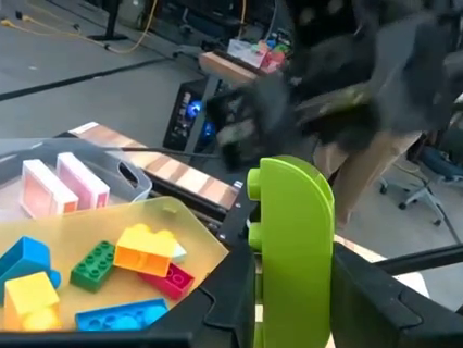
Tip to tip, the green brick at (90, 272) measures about 6.2 centimetres.
